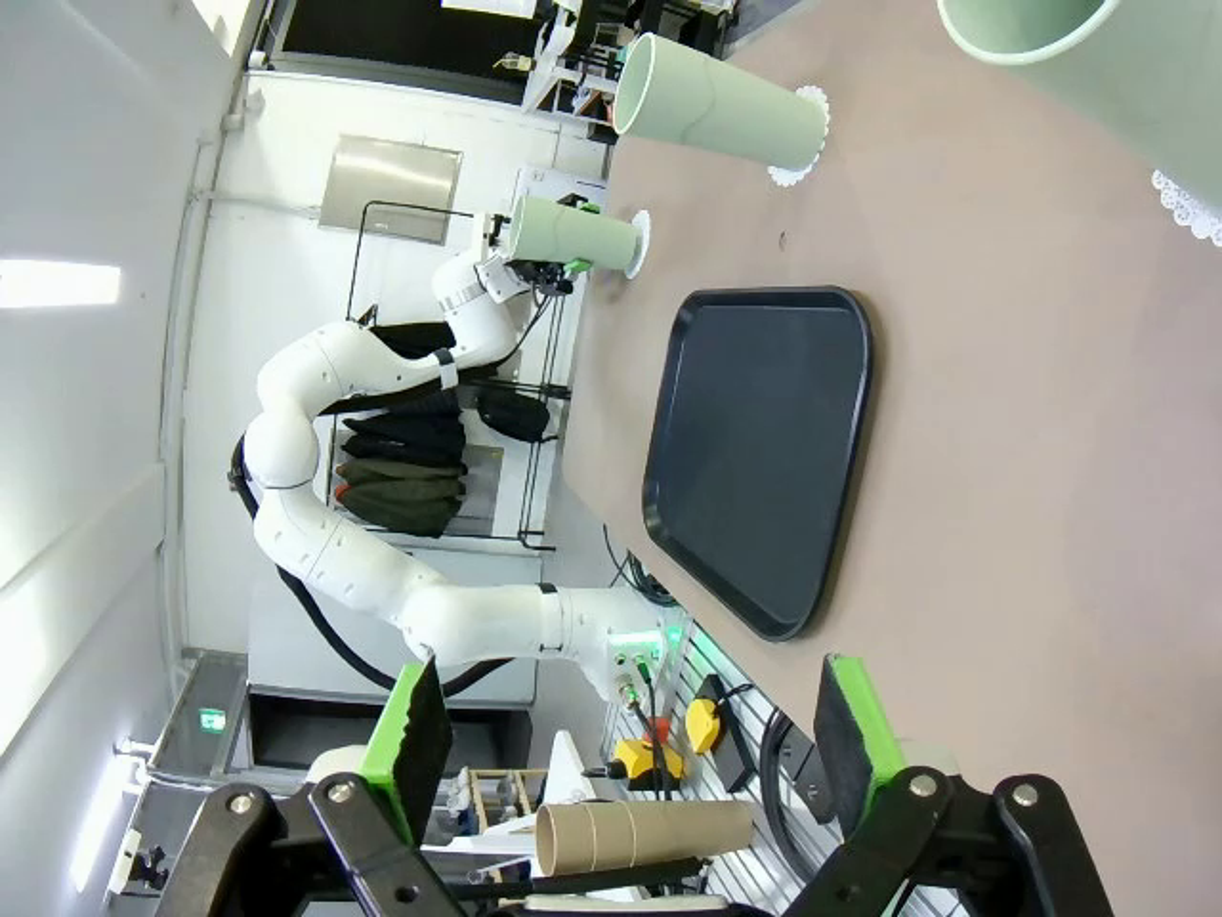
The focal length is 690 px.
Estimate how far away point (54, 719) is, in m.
2.358
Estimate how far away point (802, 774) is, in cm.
65.9
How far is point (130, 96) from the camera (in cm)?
228.1
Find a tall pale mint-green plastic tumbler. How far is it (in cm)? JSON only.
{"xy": [684, 96], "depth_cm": 45.2}
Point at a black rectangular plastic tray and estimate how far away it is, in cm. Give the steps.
Location: (766, 377)
Edges: (723, 603), (784, 290)
Span in the image = sqrt((784 - 723)^2 + (603 - 290)^2) = 319 px
True span ≈ 26.4 cm
Depth = focal length * true span / span in the image = 690 * 26.4 / 319 = 57.1 cm
